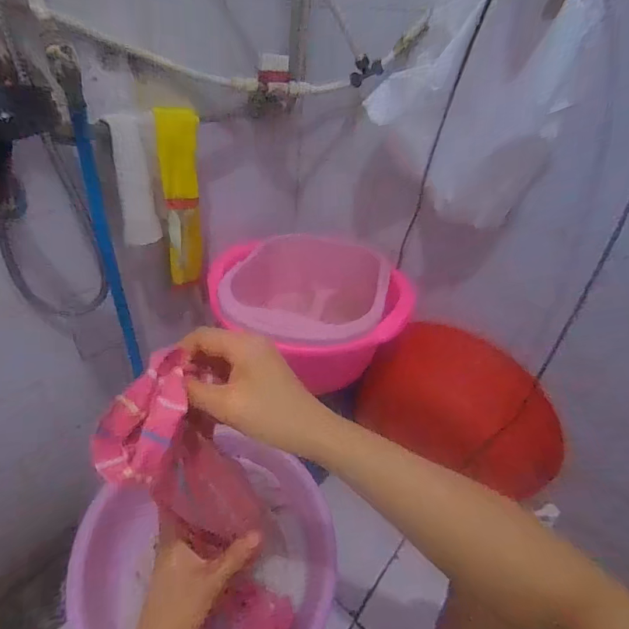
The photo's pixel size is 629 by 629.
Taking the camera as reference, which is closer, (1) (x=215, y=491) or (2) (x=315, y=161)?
(1) (x=215, y=491)

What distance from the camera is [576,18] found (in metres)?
0.448

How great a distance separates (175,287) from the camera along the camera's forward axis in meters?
0.825

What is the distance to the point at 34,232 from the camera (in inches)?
23.27

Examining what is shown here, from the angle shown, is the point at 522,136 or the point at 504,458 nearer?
the point at 522,136

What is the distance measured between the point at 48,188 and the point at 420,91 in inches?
23.46

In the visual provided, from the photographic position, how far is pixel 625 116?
51.8 cm

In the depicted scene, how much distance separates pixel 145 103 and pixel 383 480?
672mm

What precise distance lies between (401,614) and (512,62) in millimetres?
1109

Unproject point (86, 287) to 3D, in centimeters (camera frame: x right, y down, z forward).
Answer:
(-40.5, -5.0, 68.2)

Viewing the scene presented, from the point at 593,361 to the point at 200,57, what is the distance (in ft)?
3.159

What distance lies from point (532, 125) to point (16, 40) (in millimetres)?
638

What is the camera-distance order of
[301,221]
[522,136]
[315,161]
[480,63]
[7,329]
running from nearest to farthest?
[522,136]
[480,63]
[7,329]
[315,161]
[301,221]

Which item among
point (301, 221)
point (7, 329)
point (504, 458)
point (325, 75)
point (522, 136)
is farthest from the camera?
point (301, 221)

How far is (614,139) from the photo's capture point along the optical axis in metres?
0.545

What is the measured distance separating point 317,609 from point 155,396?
47.6 cm

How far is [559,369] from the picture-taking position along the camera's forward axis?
0.900 meters

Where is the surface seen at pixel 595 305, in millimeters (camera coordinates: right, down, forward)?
(554, -20, 788)

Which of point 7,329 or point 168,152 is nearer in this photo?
point 168,152

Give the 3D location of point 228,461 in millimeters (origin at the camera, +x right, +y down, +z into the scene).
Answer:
(-154, 259, 712)

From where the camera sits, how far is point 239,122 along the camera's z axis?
756mm

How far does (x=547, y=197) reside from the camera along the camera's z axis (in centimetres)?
69.4

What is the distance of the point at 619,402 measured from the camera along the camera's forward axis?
0.795m
